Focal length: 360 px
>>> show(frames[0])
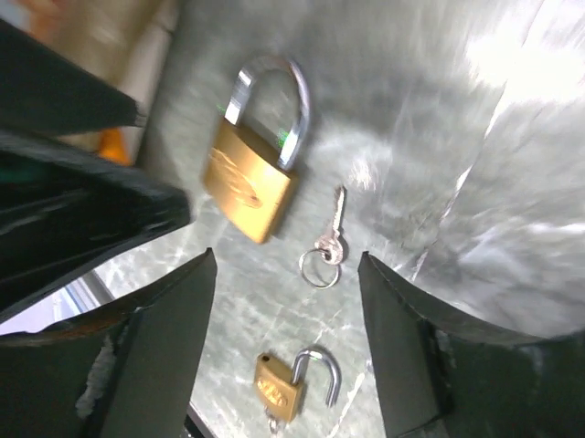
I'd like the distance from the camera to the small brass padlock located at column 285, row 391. Looks like 9.1 inches.
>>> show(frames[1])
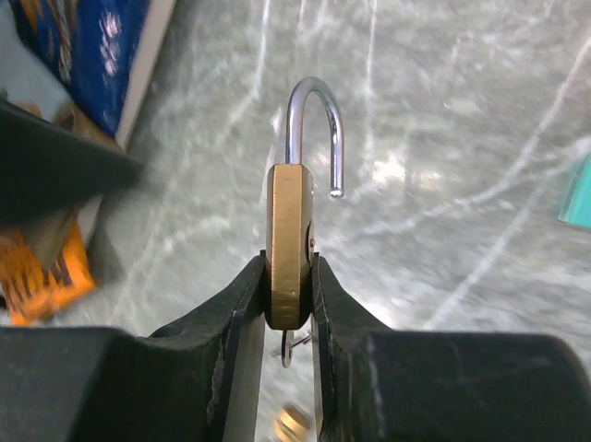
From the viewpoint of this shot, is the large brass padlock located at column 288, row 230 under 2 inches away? No.
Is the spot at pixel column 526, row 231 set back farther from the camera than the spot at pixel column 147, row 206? No.
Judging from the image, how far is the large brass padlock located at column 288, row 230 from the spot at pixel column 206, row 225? 11.1 inches or so.
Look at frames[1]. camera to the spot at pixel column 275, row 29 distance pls Looks like 13.2 inches.
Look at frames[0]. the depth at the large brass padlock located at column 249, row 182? 8.1 inches from the camera.
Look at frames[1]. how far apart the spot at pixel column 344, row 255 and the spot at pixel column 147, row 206 9.9 inches or so.
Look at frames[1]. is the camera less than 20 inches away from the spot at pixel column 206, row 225 Yes.
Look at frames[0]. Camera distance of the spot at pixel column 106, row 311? 3.4 inches or so.
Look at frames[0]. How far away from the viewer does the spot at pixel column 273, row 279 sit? Approximately 9.2 inches.
